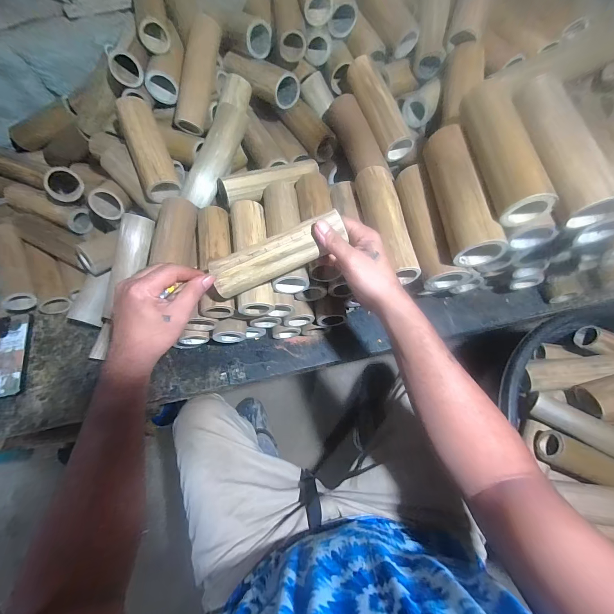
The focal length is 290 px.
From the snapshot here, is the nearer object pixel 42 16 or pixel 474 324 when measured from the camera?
pixel 474 324

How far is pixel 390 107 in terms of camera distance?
0.466 meters

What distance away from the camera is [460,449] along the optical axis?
1.033ft

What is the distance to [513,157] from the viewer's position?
301mm

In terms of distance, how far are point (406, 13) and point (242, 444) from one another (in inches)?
31.47

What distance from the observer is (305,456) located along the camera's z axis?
956 mm

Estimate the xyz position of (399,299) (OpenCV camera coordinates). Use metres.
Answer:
(0.102, -0.008, 0.324)

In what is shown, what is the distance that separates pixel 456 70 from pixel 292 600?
714mm

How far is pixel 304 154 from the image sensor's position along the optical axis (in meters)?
0.560

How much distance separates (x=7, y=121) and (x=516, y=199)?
1125 millimetres

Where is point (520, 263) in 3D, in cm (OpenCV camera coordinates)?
(33.0, -6.7, 45.0)

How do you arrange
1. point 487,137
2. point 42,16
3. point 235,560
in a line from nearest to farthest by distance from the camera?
point 487,137 < point 235,560 < point 42,16

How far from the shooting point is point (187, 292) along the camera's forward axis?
13.18 inches

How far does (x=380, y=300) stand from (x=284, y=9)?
0.528 m

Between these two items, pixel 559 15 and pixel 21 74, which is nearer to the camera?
pixel 559 15

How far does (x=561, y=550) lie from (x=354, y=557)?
0.190 metres

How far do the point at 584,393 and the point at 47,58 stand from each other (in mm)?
1321

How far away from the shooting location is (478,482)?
30.6 centimetres

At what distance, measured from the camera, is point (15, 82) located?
2.264 ft

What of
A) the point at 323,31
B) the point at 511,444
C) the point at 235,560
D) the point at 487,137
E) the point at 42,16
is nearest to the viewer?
the point at 511,444

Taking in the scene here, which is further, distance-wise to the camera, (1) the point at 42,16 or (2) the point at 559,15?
(1) the point at 42,16

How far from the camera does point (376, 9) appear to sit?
19.57 inches

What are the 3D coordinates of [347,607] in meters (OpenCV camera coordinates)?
(0.034, 0.252, 0.244)
